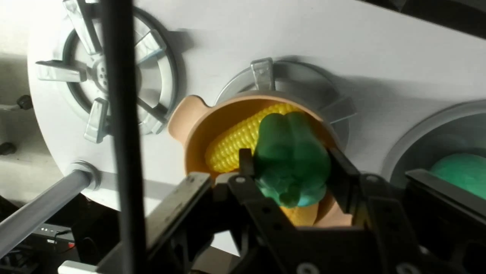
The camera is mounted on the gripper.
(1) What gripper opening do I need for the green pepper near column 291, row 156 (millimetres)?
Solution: About 41 millimetres.
